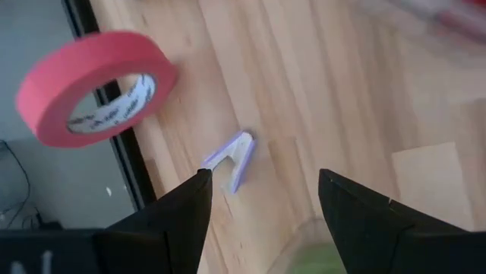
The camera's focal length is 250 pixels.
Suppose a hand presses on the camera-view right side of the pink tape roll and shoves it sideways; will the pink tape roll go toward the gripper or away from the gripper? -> away from the gripper
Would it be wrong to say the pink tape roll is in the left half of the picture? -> no
